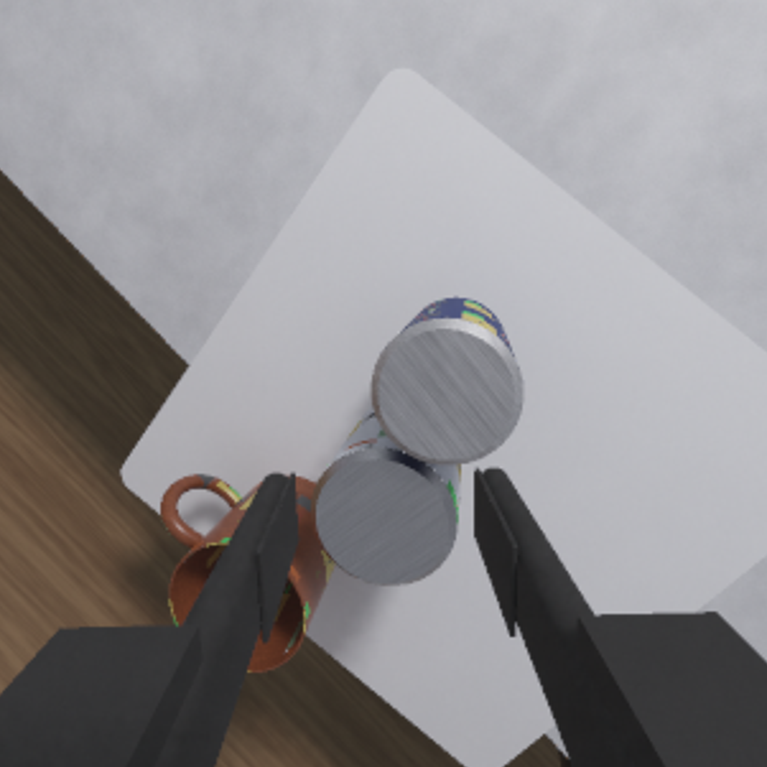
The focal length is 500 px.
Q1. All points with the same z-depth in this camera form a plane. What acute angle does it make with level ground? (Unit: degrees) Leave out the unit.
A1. 17

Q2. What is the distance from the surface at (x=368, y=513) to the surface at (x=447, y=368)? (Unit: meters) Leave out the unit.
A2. 0.09

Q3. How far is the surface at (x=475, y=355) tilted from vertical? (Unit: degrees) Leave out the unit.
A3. 89

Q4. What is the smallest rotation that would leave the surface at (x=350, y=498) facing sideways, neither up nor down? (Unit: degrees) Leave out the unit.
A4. 90

